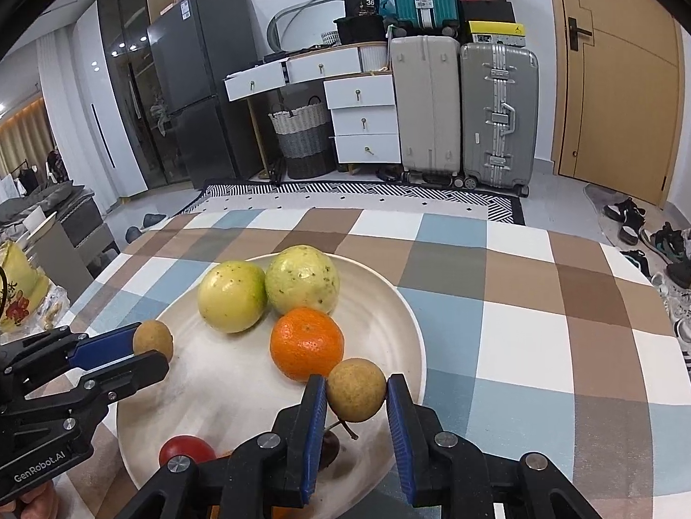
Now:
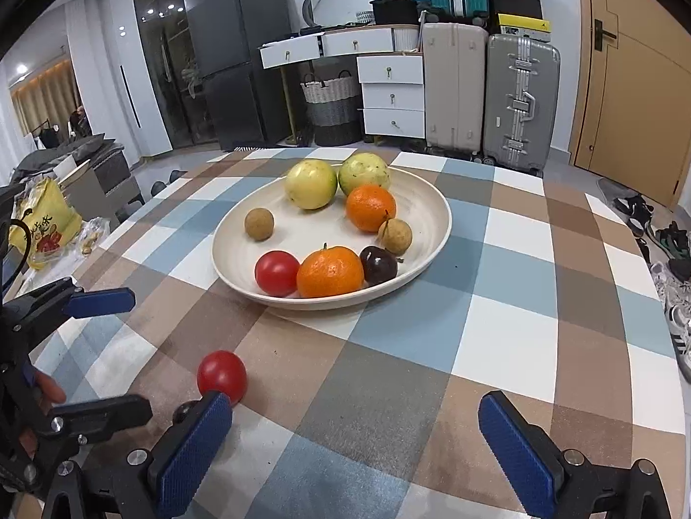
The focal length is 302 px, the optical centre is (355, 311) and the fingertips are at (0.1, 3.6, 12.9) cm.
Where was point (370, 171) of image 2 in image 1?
[303, 282]
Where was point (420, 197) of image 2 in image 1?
[384, 308]
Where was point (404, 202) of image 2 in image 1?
[362, 314]
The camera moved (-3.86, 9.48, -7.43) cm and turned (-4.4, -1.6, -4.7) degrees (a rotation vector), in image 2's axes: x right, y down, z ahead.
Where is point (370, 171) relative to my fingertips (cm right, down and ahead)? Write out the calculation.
Same point in image 1: (303, 282)
Lens distortion: too large to triangulate
Depth ~ 25.7 cm
Right of the camera ~ 1.4 cm
Down from the camera ~ -12.9 cm
From the fingertips = (right, down, depth) - fingertips = (1.4, -12.9, 25.7) - (0.1, 3.6, 12.9) = (1.3, -16.5, 12.8) cm
Would closing now pinch that exact spot? no
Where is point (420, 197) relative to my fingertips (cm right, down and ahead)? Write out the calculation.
Same point in image 1: (384, 308)
Lens distortion: too large to triangulate
Depth ~ 27.4 cm
Right of the camera ~ 6.3 cm
Down from the camera ~ -11.0 cm
From the fingertips = (right, down, depth) - fingertips = (6.3, -11.0, 27.4) - (0.1, 3.6, 12.9) = (6.2, -14.6, 14.5) cm
Would closing now pinch that exact spot? no
